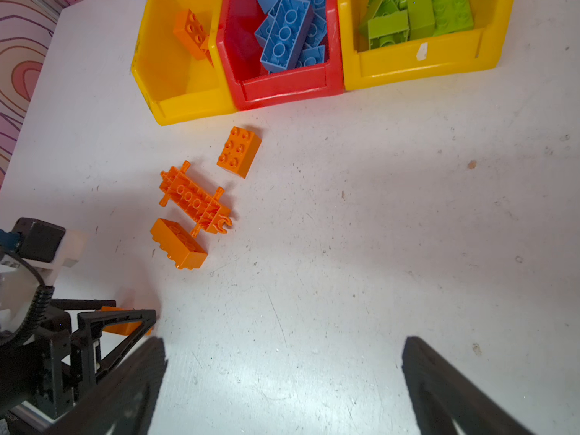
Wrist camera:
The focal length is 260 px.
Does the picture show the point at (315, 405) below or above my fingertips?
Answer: Below.
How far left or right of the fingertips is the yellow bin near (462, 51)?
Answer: Right 0.149m.
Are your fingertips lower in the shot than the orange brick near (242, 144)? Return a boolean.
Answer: True.
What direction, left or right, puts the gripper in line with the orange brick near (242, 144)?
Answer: Left.
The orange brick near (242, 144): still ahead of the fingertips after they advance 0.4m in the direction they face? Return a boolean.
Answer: False
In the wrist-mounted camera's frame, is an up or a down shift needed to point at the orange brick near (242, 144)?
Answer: Up.
